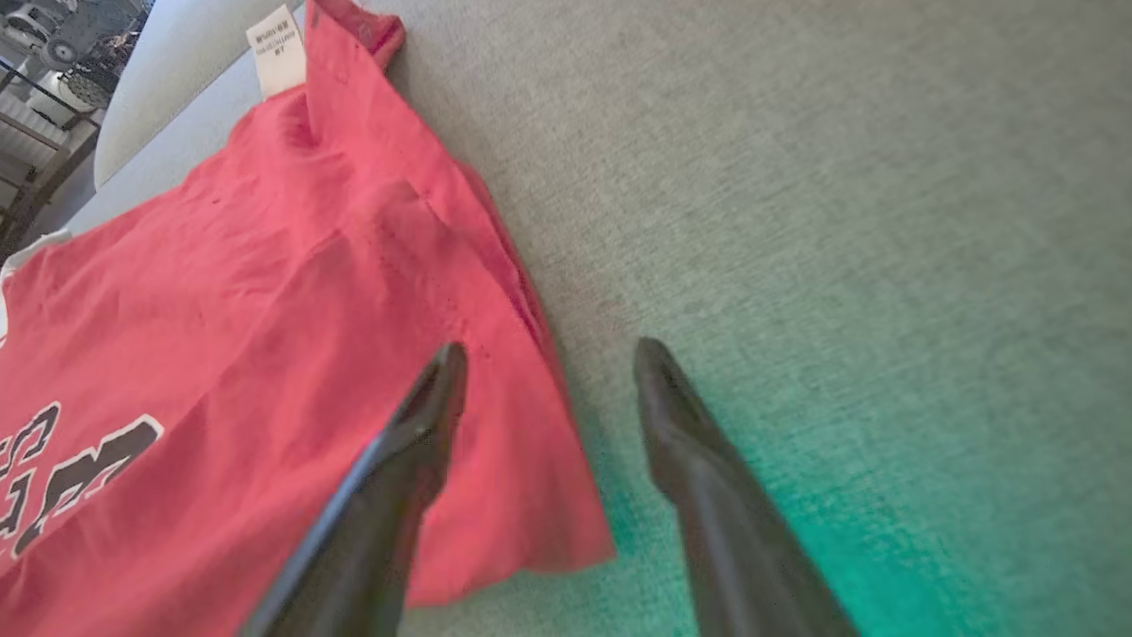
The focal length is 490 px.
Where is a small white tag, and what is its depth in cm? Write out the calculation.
Pixel: (274, 36)
Endpoints: (268, 16), (288, 88)
Apparent span = √((288 − 268)² + (88 − 16)²) = 75 px
Physical span ≈ 3.3 cm
Distance from the camera = focal length × physical span ÷ apparent span = 490 × 3.3 ÷ 75 = 21.6 cm
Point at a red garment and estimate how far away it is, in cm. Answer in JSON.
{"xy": [229, 323], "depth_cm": 16.5}
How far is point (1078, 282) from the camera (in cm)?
7.9
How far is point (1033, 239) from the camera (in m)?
0.084
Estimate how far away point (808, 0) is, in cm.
12.1
